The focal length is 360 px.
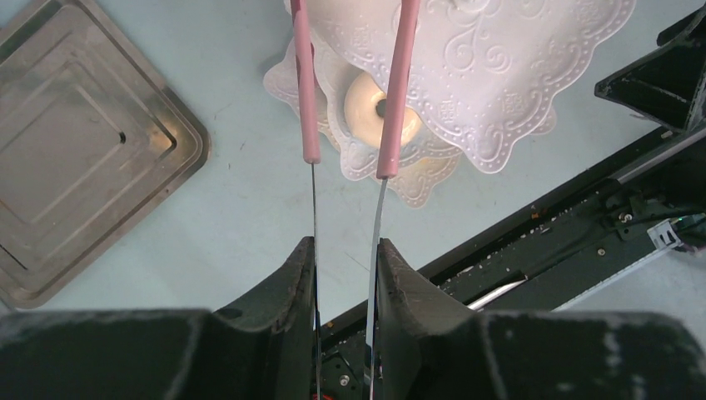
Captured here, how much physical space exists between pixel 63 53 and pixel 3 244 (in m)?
0.26

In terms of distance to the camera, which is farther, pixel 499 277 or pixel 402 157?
pixel 499 277

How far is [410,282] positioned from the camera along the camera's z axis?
0.308ft

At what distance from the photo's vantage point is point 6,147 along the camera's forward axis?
44.0cm

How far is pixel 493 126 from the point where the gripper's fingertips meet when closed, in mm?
115

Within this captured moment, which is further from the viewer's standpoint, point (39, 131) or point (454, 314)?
point (39, 131)

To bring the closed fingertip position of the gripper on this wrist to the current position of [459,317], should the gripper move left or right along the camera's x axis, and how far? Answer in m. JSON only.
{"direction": "right", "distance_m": 0.024}

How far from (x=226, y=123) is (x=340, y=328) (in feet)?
1.03

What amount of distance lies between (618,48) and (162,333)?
58.2cm

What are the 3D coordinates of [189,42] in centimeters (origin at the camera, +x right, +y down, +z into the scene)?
(-20.0, -19.1, 42.8)

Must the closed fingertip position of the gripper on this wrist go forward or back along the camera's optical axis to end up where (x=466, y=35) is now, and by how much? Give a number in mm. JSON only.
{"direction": "forward", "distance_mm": 46}

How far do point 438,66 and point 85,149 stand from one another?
1.498 feet

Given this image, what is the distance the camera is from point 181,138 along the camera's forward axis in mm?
446

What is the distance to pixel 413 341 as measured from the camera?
0.06 metres

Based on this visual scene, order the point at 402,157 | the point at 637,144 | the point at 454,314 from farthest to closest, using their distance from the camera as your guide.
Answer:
the point at 637,144, the point at 402,157, the point at 454,314

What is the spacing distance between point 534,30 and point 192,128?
1.269ft

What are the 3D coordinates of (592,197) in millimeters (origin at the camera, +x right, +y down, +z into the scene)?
(319, -4, 478)

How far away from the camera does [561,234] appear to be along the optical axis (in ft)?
1.59

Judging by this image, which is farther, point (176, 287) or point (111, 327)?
point (176, 287)

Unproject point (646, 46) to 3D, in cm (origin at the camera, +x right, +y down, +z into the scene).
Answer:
(37.0, -19.6, 45.0)

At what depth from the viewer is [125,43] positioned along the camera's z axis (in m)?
0.42

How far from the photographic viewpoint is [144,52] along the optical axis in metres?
0.43

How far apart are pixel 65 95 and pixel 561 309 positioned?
70.7 centimetres

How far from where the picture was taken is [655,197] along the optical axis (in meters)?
0.47

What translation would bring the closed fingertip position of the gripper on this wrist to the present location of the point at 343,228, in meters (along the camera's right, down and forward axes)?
(-0.014, 0.019, 0.325)

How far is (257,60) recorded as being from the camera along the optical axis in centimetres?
43.5

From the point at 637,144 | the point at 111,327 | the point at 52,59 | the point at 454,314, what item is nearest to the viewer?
the point at 111,327
